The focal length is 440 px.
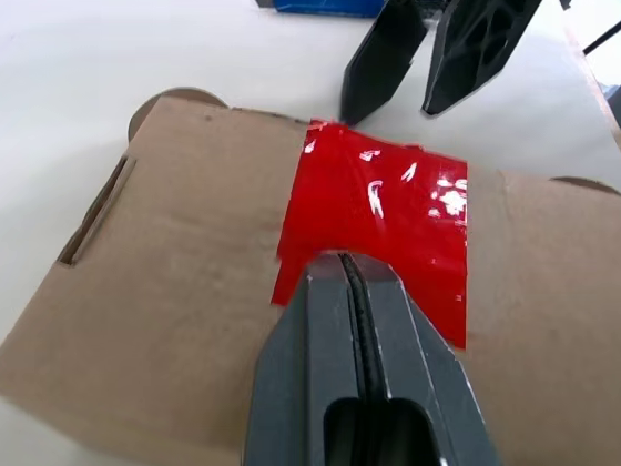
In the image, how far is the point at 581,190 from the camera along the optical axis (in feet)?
0.42

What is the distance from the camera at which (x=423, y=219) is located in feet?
0.36

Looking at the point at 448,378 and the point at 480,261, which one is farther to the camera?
the point at 480,261

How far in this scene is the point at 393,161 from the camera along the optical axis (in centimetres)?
12.1

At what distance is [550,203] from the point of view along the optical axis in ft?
0.41

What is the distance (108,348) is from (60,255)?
0.090 ft

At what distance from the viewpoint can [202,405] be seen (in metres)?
0.09

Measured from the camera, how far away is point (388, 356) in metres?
0.06

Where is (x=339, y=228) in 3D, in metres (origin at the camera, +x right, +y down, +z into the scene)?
(0.007, -0.001, 0.109)

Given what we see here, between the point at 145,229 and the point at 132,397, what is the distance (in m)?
0.04

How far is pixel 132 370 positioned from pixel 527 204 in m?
0.11

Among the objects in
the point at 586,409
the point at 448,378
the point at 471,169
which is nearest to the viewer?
the point at 448,378

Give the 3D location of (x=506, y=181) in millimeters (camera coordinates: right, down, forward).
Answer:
(58, -15, 130)

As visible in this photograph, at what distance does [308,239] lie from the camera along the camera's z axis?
0.354 feet

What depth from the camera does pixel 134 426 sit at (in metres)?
0.08

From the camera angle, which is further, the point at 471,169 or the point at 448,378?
the point at 471,169

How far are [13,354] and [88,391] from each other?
17mm
